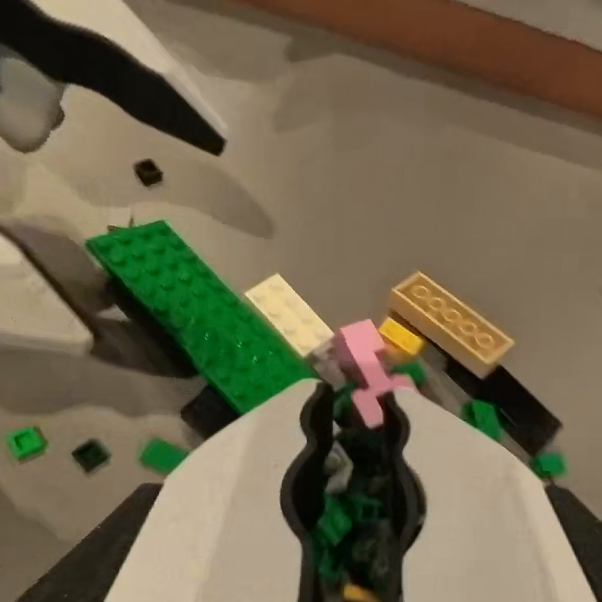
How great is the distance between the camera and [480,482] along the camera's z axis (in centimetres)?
8.8

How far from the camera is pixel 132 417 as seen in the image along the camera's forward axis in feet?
0.627

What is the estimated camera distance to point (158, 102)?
158mm

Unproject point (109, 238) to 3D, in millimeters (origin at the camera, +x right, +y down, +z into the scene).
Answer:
(-65, -17, 217)

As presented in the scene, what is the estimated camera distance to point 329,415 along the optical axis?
0.122 metres

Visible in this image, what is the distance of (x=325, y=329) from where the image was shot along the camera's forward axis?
209 mm

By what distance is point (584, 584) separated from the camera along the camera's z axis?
0.218ft

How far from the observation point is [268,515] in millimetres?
83

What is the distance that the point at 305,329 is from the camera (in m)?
0.209

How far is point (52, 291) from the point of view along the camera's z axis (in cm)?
12.2
